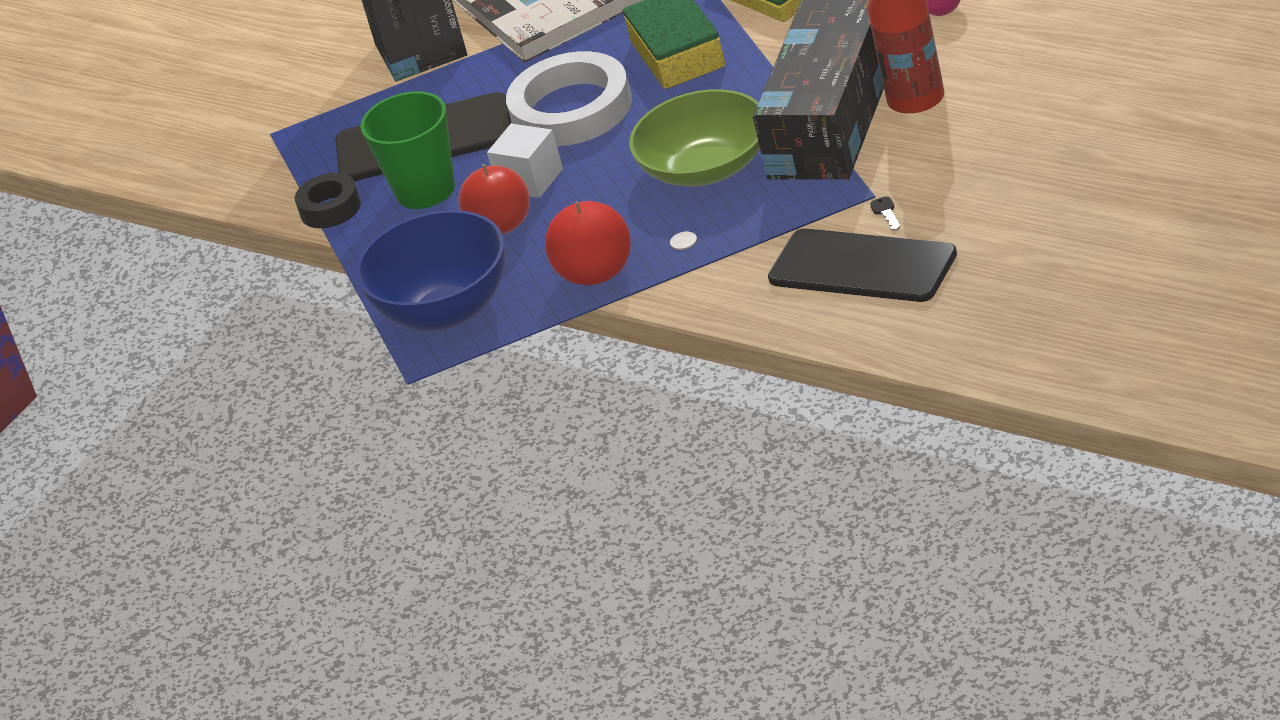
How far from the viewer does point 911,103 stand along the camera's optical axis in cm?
321.3

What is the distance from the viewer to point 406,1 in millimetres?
3386

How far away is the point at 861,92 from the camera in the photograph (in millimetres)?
3190

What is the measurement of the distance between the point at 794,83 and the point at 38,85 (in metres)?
0.797

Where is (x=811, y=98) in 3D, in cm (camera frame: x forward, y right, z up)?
(314.6, 14.3, 21.8)

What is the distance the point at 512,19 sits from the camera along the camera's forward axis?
3432 millimetres

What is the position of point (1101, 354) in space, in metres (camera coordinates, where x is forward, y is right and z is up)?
(2.918, 0.357, 0.004)

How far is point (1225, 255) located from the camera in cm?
298.0

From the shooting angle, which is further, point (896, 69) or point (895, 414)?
point (895, 414)

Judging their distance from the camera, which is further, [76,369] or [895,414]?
[76,369]

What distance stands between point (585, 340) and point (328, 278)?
0.387m

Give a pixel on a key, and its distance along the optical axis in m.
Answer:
(885, 210), 3.117 m

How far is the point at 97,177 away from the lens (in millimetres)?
3411

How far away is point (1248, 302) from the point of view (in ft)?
9.610

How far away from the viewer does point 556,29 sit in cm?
340.8

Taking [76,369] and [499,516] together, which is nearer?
[499,516]

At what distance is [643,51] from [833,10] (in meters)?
0.197

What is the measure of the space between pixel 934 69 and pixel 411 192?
461 mm
